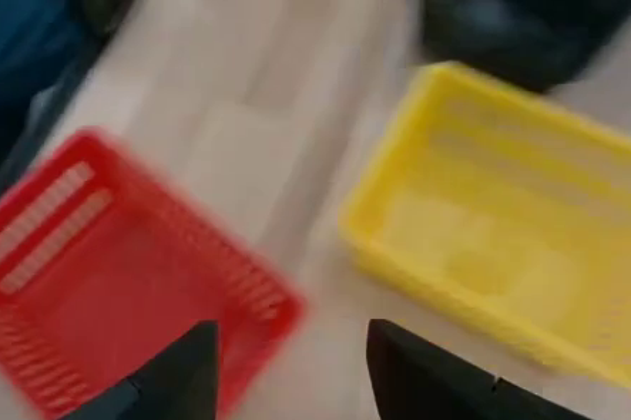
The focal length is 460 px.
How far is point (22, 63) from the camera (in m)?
0.584
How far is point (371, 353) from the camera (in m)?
0.104
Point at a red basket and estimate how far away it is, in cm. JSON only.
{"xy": [90, 268], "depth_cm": 26.8}
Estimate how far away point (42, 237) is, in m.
0.254
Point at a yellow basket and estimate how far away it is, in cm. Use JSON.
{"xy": [523, 215], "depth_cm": 26.5}
